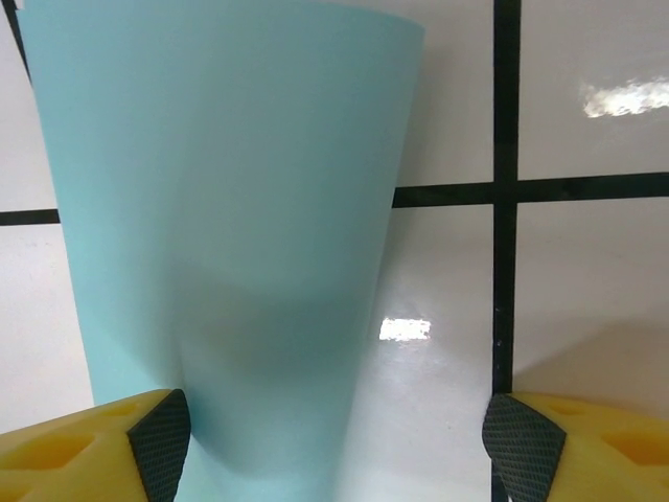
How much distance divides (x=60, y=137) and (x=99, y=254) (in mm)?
25

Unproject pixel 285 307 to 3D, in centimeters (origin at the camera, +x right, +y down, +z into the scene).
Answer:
(-0.9, 1.0, 7.7)

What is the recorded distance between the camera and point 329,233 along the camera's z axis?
7.0cm

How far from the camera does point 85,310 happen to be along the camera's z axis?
0.10m

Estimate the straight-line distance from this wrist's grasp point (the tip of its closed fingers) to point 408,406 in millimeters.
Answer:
15

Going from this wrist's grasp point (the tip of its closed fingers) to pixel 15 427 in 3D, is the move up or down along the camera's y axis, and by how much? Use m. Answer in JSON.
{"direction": "down", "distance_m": 0.028}

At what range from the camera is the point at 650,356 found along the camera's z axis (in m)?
0.07

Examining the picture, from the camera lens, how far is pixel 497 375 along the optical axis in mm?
81

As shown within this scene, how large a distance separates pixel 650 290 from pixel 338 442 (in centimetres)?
7.2

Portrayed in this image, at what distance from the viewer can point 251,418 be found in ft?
0.30

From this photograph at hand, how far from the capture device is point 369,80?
60 mm

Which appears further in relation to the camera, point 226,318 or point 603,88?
point 226,318

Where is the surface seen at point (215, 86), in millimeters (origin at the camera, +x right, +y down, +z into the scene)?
(-18, -26, 64)

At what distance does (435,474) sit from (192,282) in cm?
7.0

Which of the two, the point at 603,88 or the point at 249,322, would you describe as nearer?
the point at 603,88

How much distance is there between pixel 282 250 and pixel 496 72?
4.4 centimetres

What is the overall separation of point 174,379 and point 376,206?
6.1 cm

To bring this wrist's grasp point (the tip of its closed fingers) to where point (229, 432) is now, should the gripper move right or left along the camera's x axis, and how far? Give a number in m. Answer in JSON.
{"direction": "left", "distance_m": 0.026}

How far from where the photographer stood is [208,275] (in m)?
0.08

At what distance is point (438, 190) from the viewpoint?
0.232ft

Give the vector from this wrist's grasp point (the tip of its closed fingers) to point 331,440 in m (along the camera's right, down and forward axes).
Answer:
(-0.003, 0.010, 0.005)

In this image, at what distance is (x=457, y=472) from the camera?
9.3 cm

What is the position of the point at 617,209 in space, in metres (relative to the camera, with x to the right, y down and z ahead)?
(0.044, -0.007, 0.063)

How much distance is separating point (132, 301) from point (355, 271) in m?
0.05
